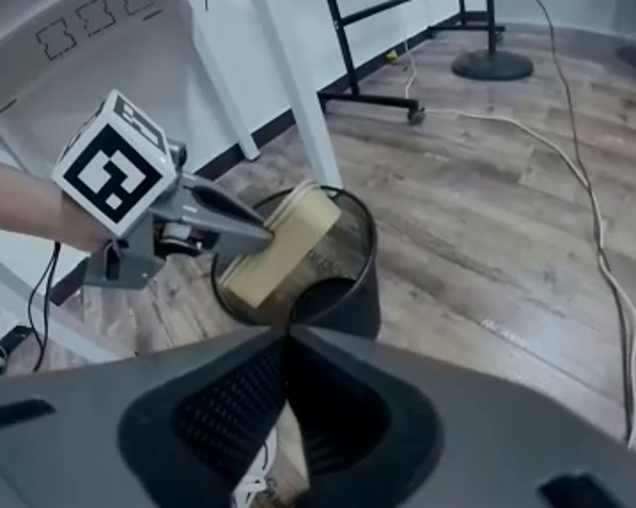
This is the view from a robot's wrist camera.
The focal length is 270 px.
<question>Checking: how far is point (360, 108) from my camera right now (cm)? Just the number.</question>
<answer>108.3</answer>
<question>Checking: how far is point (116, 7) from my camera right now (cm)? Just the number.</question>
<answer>30.9</answer>
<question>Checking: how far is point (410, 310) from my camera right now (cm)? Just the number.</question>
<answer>52.7</answer>
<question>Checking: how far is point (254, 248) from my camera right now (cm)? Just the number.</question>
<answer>25.4</answer>
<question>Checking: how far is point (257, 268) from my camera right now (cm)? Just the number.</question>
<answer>28.8</answer>
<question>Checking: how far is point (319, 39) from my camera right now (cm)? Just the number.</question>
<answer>100.7</answer>
